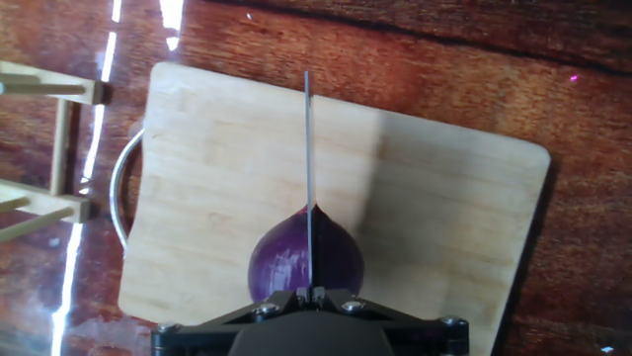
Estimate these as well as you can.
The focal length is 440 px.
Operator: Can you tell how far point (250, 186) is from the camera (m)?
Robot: 0.386 meters
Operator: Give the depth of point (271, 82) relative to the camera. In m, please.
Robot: 0.387 meters
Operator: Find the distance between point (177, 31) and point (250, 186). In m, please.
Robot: 0.149 meters
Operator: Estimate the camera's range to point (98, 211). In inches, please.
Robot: 16.8 inches
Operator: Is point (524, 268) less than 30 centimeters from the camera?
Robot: No
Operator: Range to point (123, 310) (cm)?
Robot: 42.1 centimeters
